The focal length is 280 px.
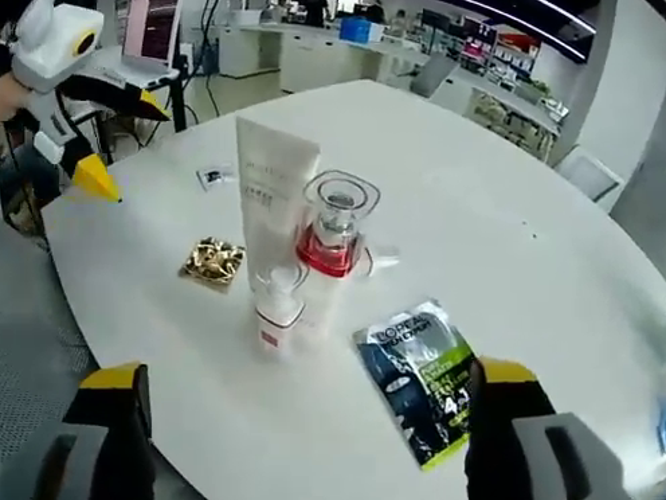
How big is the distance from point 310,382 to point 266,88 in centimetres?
327.4

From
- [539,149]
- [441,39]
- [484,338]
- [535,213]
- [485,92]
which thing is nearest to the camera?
[484,338]

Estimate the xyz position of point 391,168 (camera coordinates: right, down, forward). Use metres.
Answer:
(0.110, -0.149, 0.502)

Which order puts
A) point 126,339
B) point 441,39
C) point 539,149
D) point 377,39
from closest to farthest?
point 126,339, point 377,39, point 539,149, point 441,39

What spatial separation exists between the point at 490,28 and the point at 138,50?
4.89 m

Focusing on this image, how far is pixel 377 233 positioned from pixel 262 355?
219 millimetres

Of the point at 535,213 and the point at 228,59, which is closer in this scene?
the point at 535,213

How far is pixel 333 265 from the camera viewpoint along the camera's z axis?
0.548 feet

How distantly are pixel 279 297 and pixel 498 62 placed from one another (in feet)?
18.34

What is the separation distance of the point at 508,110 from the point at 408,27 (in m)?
2.42

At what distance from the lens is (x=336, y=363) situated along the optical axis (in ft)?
0.81

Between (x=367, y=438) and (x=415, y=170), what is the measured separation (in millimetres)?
461

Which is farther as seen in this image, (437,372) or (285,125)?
(285,125)

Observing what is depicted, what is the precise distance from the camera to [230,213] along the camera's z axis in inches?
14.11

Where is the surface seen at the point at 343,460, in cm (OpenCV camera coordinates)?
(1.2, 17.5, 18.8)

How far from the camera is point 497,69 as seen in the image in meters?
3.49

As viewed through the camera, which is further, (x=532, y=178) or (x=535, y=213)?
(x=532, y=178)

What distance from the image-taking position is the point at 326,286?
0.588 ft

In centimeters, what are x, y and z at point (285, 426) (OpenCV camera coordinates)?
(-3.7, 14.8, 20.1)

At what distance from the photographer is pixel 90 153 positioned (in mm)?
154

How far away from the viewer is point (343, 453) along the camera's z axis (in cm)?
19.2

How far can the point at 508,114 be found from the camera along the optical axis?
3097 millimetres

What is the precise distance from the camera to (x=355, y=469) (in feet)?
0.60
